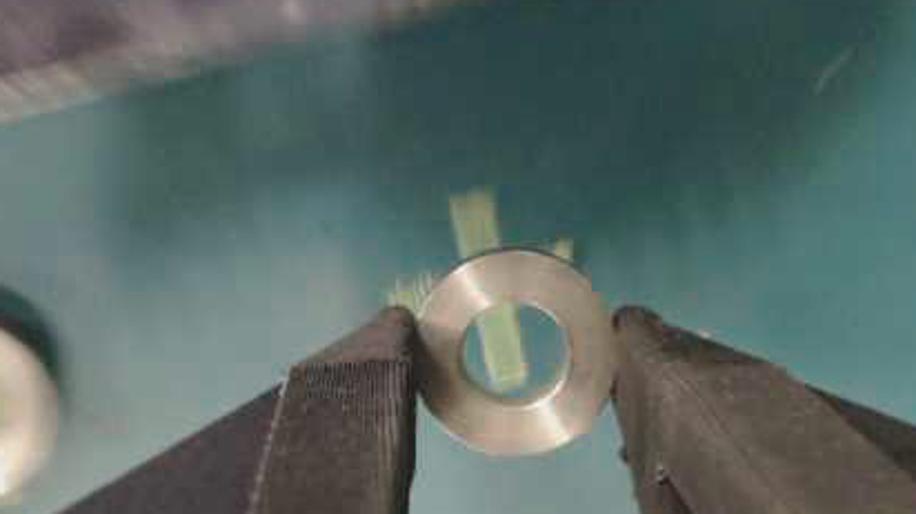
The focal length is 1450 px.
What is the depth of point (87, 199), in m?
0.202
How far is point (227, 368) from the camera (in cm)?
20.7
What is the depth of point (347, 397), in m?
0.125
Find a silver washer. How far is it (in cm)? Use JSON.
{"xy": [494, 426], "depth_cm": 16.3}
